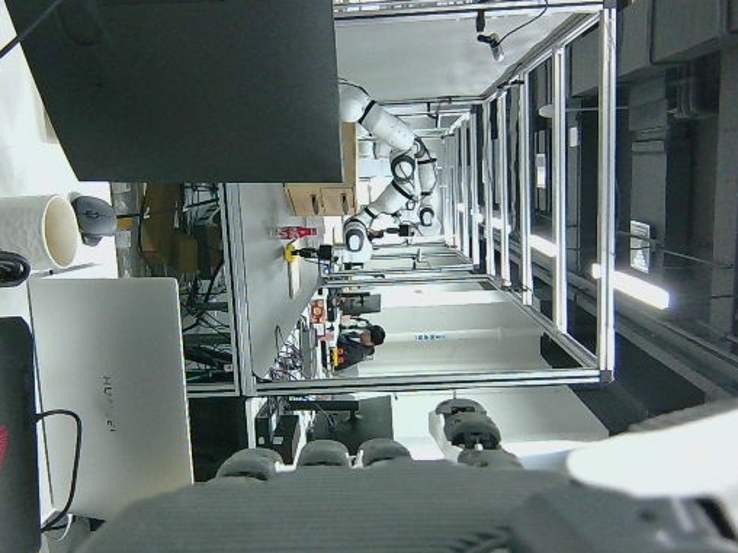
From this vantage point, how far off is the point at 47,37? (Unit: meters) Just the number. 0.669
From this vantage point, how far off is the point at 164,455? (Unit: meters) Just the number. 0.847
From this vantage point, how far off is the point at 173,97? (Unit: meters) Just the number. 0.700
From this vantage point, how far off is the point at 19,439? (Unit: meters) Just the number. 0.716
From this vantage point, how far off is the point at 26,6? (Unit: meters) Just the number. 0.641
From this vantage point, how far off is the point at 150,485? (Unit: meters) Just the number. 0.851
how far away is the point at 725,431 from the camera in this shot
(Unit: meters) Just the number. 0.102
